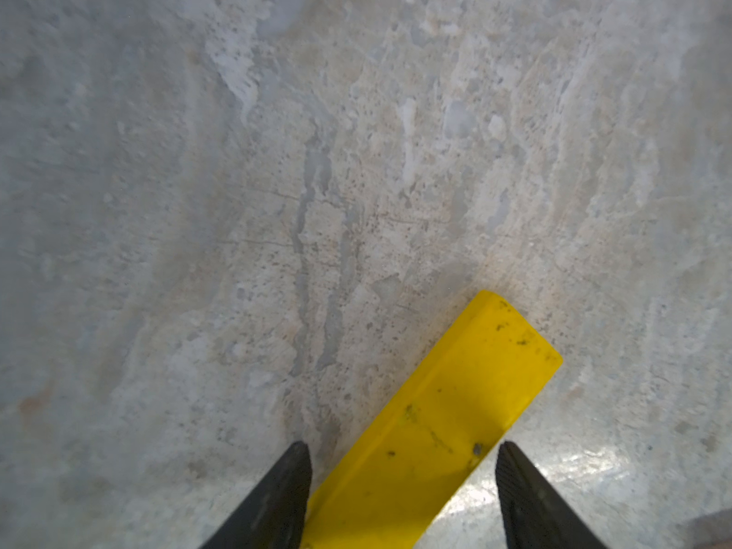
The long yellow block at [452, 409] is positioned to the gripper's right.
